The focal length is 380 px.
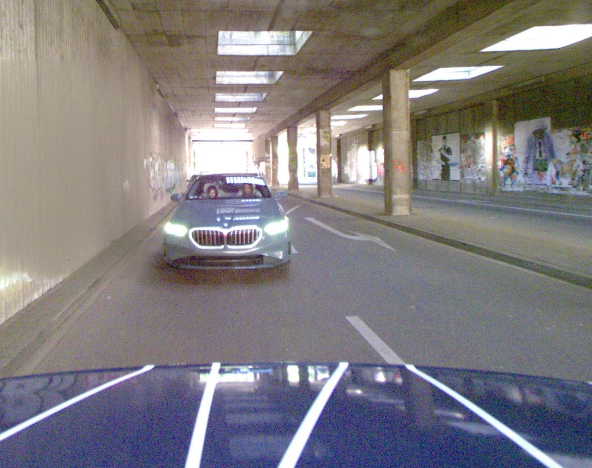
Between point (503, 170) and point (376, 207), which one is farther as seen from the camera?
point (503, 170)

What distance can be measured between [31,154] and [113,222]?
12.3 ft

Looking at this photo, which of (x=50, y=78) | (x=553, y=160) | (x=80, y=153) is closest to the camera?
(x=50, y=78)

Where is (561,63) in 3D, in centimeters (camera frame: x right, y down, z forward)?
(860, -581, 1407)

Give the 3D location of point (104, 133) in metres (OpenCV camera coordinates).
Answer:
(-3.75, -1.92, 6.56)

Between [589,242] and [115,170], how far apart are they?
9.84 m

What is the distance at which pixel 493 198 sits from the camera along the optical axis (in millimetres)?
19494

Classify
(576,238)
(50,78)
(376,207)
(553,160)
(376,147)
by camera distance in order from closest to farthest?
(50,78)
(576,238)
(376,207)
(553,160)
(376,147)

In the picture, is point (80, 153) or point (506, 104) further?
point (506, 104)

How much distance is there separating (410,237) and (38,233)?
7552 mm

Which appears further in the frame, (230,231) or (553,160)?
(553,160)

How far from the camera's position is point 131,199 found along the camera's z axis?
9.08 m

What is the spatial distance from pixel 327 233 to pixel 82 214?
6018mm

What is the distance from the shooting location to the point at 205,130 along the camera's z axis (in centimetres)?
3166

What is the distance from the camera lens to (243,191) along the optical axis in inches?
288

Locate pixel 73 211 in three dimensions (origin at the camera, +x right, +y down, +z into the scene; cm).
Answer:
(-337, -29, 513)

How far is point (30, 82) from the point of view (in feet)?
11.8

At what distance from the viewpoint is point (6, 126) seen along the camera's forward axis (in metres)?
3.23

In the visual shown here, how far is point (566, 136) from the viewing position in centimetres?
1632

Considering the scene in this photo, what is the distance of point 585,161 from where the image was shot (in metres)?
15.8

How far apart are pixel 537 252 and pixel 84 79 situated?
8206mm

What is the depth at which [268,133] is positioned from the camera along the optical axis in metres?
33.0

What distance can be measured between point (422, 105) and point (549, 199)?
777 centimetres
